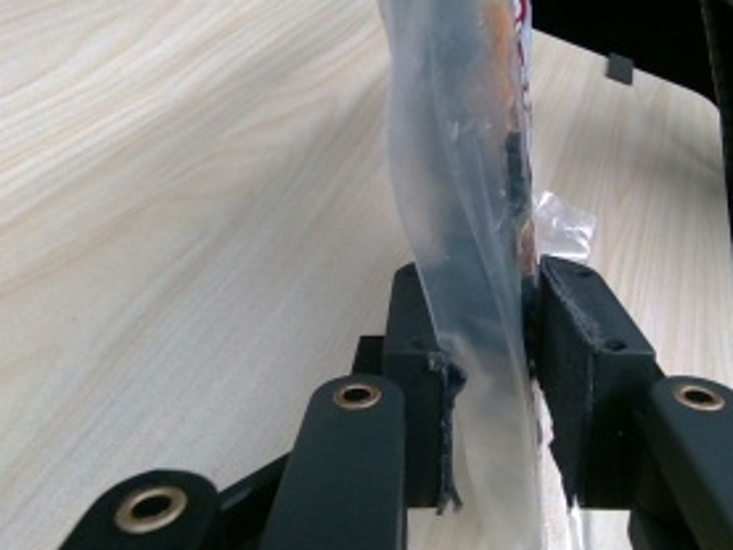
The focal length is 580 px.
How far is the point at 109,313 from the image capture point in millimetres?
208

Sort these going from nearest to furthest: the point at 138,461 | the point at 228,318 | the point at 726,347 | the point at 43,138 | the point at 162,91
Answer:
the point at 138,461 → the point at 228,318 → the point at 726,347 → the point at 43,138 → the point at 162,91

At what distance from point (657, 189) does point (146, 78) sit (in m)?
0.288

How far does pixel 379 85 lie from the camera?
34.6cm

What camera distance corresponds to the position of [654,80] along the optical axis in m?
0.428

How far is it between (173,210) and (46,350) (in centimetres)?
7.5

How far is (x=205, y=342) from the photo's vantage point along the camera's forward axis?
206 mm

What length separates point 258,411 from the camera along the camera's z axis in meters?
0.191

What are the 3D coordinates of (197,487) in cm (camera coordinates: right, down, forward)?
(-1.7, 2.1, 6.0)

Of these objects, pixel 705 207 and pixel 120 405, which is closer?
pixel 120 405

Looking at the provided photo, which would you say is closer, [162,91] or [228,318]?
[228,318]

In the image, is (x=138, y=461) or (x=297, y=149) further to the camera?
(x=297, y=149)

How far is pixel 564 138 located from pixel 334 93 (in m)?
0.141

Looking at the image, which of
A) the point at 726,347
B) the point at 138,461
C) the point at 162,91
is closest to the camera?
the point at 138,461

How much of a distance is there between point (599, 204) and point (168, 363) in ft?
0.743

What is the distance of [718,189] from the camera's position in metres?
0.332

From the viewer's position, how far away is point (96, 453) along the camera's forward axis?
17.5 cm

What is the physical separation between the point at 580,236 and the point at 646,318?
53mm

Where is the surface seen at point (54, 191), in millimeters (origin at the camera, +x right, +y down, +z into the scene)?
(-122, -33, 244)

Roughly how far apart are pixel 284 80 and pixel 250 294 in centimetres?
15.9

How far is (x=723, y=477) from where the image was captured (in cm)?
5.3

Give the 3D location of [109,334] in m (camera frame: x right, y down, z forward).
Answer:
(-0.084, 0.020, 0.202)

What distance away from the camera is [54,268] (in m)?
0.218
